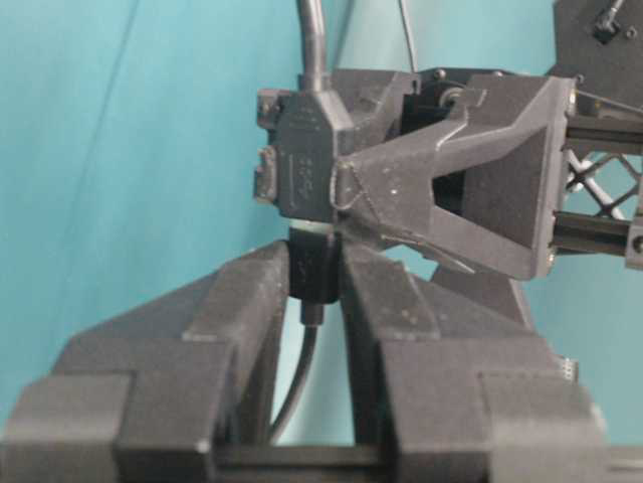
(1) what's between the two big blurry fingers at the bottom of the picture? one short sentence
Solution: a black usb plug is between the two fingers.
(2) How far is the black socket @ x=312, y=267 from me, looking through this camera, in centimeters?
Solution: The black socket @ x=312, y=267 sits about 16.0 centimetres away.
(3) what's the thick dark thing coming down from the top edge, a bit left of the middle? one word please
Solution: cable
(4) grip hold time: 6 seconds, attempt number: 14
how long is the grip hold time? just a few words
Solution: 6 seconds
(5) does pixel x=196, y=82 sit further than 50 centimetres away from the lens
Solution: No.
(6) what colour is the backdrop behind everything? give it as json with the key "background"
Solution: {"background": "teal"}
